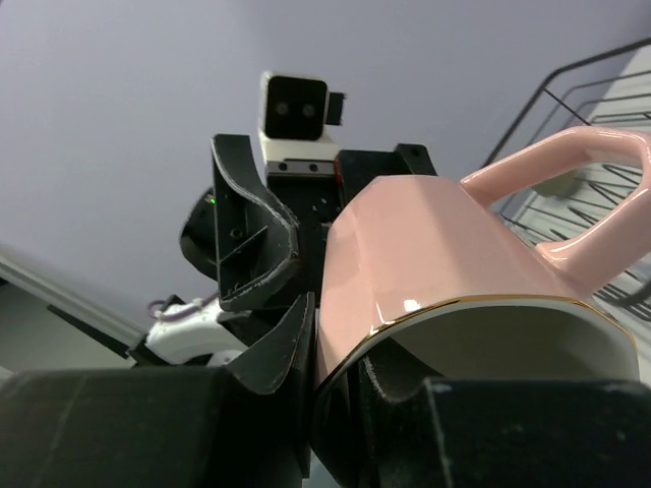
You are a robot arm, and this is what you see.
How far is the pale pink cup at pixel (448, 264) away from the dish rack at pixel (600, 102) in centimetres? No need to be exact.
73
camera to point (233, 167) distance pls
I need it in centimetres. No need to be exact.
21
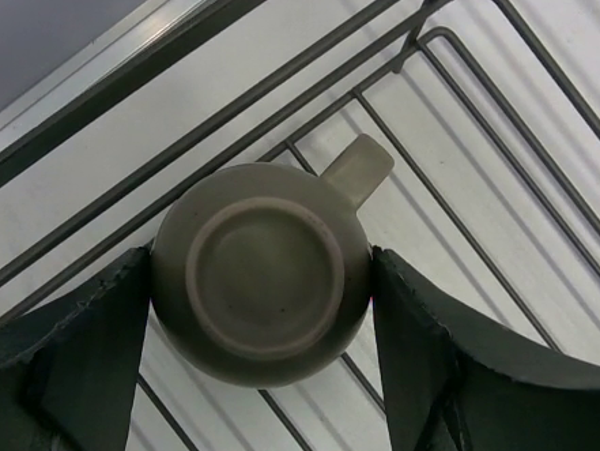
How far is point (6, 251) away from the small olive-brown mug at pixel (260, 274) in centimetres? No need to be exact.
13
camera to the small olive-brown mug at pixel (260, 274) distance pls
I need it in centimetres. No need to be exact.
13
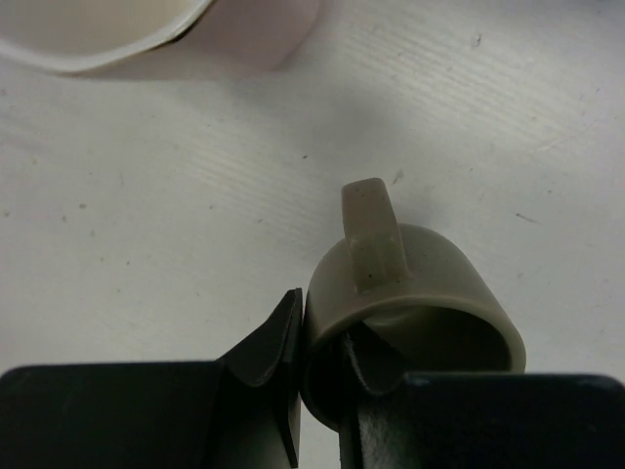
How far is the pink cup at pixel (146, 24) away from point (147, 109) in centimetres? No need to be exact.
4
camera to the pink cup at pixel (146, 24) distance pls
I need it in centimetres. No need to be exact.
17
